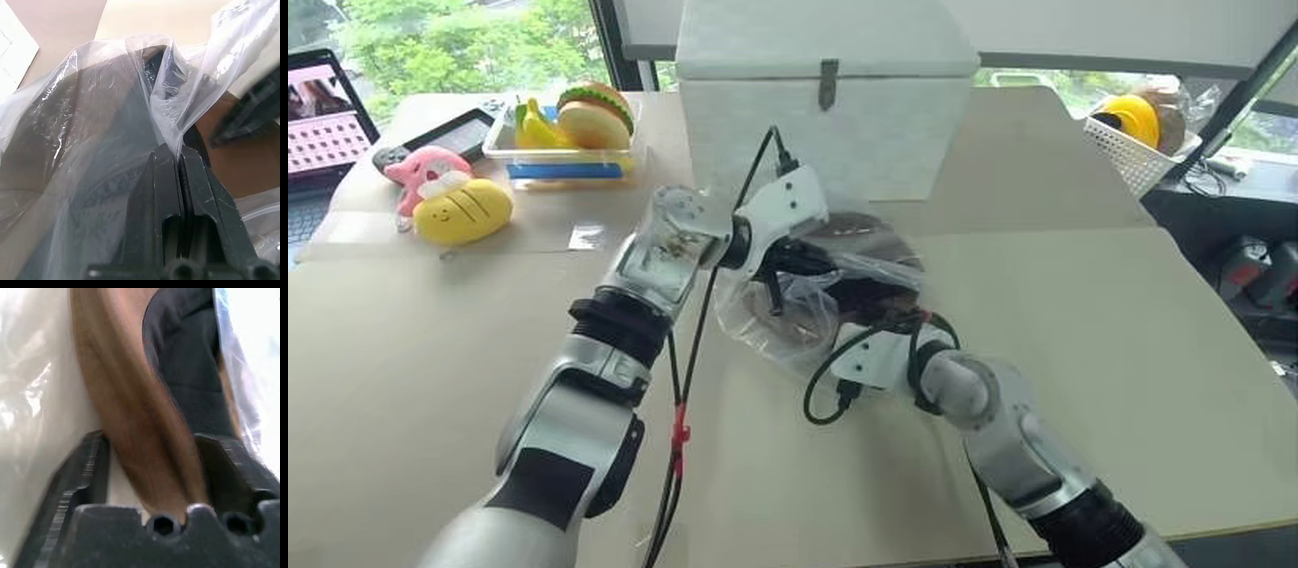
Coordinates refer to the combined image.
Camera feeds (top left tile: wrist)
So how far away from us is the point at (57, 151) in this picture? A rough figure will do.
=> 18 centimeters
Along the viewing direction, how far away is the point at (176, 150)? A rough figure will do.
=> 9 centimeters
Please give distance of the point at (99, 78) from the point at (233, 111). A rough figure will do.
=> 11 centimeters
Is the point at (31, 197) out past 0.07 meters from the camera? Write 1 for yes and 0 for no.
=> 1
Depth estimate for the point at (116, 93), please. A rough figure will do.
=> 18 centimeters
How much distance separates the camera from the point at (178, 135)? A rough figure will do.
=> 10 centimeters
